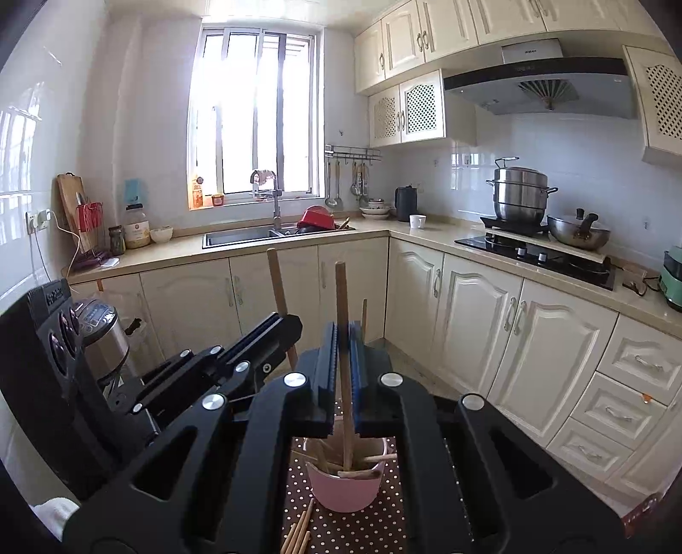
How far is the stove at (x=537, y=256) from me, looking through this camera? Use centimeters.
86.3 cm
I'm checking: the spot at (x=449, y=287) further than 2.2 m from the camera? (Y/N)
N
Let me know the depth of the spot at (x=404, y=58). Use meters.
1.215 m
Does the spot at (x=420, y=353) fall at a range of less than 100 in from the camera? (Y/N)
Y
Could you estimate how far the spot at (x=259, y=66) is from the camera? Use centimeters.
141.9 cm
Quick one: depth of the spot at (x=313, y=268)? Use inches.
52.9 in
